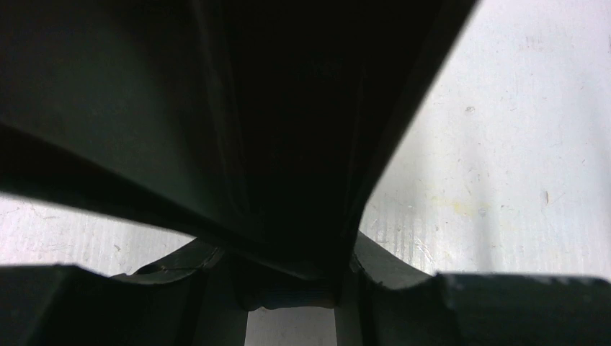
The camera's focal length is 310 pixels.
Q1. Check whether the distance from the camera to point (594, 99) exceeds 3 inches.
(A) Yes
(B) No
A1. (A)

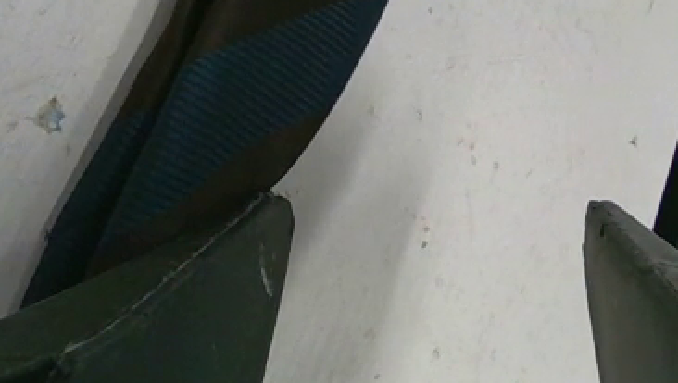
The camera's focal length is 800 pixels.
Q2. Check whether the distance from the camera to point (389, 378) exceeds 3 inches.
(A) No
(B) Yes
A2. (B)

